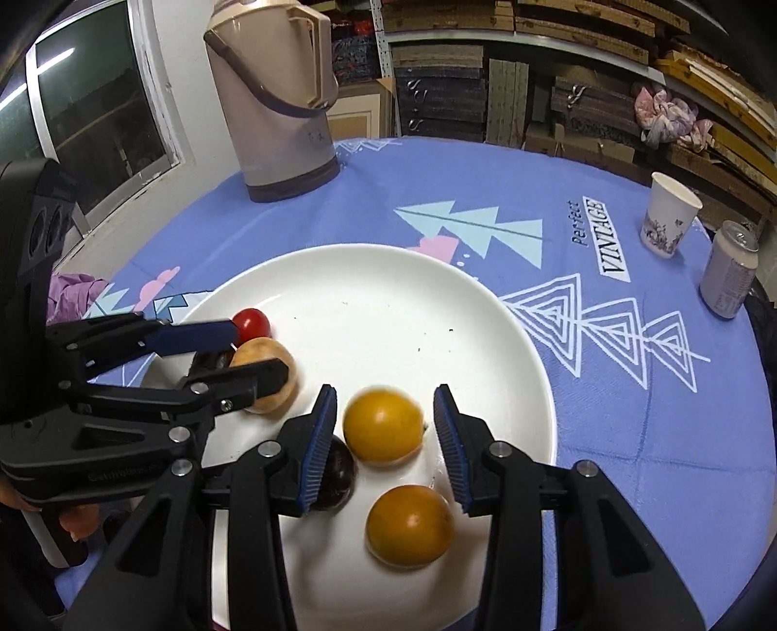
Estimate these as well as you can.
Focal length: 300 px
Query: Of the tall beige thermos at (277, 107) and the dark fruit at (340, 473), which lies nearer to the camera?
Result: the dark fruit
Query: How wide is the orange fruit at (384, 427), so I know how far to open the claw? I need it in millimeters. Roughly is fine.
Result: around 38 millimetres
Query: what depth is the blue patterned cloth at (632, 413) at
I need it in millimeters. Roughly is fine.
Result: around 139 millimetres
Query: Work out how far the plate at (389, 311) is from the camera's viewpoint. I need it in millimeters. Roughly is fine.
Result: around 209 millimetres
